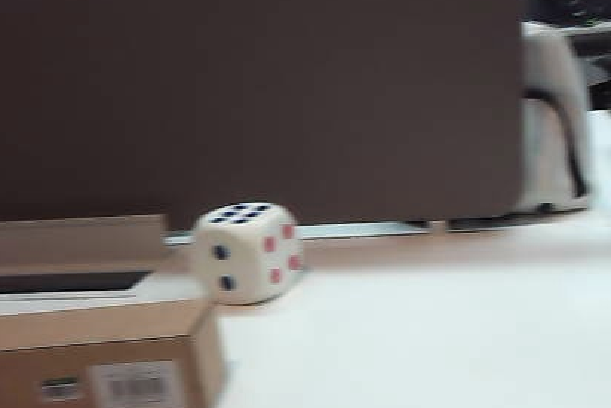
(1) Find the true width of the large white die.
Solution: 10.7 cm
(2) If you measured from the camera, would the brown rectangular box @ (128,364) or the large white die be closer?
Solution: the brown rectangular box
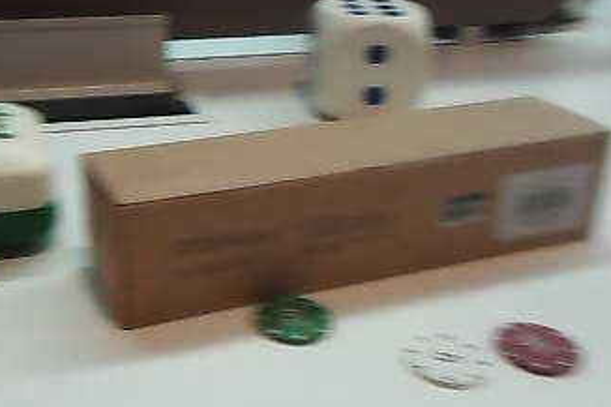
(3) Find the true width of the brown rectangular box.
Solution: 8.7 cm
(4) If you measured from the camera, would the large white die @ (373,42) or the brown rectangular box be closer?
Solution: the brown rectangular box
